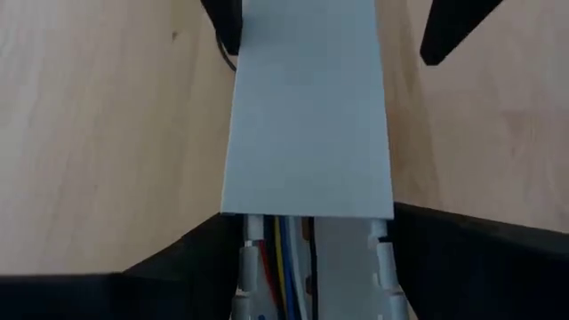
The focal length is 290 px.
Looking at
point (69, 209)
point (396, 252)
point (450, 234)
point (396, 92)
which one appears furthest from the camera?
point (396, 92)

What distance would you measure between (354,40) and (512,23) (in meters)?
0.152

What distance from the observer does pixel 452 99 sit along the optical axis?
0.161 metres

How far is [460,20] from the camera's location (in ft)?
0.309

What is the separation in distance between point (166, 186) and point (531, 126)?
7.72 inches

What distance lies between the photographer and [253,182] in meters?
0.083

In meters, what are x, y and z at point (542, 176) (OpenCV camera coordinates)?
(0.130, 0.007, 0.145)

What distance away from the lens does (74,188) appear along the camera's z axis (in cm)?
14.4

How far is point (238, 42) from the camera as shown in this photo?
102 mm

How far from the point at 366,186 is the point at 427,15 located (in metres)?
0.157

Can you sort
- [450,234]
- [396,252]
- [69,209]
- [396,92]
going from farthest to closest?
[396,92]
[69,209]
[396,252]
[450,234]

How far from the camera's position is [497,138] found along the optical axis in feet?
0.500

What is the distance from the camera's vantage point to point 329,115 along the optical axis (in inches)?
3.48

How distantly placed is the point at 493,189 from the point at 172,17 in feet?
0.686

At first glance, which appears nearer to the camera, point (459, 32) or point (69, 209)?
point (459, 32)

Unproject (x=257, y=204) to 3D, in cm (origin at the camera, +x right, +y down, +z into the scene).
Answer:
(-0.8, 1.2, 8.1)

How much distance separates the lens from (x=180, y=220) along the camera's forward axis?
138 mm

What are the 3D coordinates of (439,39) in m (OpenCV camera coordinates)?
(0.055, -0.044, 0.102)

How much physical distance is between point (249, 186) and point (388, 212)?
0.040 metres

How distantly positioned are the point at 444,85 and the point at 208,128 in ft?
0.443

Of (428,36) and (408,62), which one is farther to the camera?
(408,62)

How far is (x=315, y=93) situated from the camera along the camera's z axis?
9.1 centimetres
